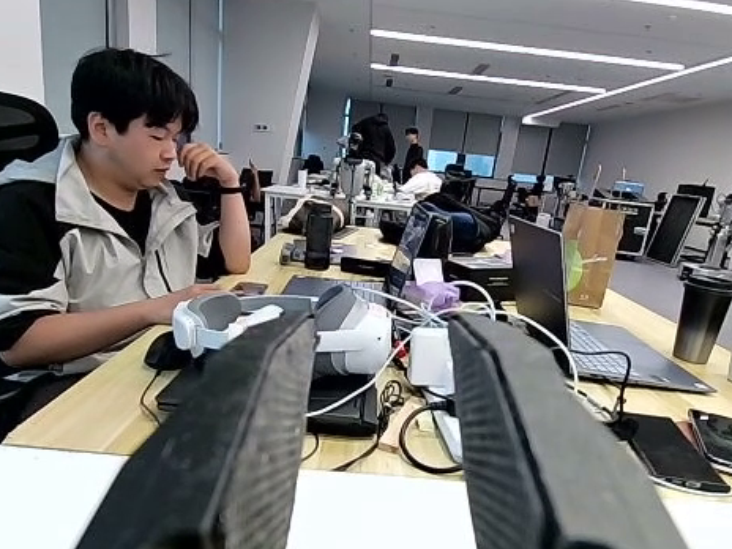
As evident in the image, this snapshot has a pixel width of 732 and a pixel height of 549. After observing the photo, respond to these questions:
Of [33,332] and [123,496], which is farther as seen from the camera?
[33,332]

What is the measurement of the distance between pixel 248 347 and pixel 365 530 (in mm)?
392

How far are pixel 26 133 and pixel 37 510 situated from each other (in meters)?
1.111

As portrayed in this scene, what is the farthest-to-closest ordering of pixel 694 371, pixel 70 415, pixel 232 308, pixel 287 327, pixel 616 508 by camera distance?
1. pixel 694 371
2. pixel 232 308
3. pixel 70 415
4. pixel 287 327
5. pixel 616 508

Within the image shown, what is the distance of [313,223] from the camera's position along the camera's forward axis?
4.778 feet

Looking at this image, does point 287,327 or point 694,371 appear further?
point 694,371

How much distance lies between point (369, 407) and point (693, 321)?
0.763m

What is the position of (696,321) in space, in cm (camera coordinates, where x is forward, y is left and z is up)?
(94.9, -67.5, -9.5)

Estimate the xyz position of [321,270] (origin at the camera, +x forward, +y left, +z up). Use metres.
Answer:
(1.475, 0.138, 0.011)

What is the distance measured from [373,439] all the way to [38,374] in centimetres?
67.9

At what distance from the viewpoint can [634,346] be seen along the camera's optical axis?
1.002 meters

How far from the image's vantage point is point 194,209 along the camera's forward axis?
1156mm

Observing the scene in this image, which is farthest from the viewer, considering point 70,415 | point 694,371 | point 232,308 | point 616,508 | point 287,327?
point 694,371

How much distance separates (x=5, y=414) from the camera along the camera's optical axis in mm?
830

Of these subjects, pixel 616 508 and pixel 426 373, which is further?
pixel 426 373

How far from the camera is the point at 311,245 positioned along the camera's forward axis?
1471 millimetres

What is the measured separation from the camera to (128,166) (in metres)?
0.943

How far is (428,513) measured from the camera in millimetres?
433

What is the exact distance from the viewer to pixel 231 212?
48.55 inches

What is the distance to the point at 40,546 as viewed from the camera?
0.363 meters

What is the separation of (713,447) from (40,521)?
74.8 cm

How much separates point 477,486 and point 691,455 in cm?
66.7

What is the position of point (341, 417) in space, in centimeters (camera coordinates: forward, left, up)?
(56.3, 3.0, -17.2)
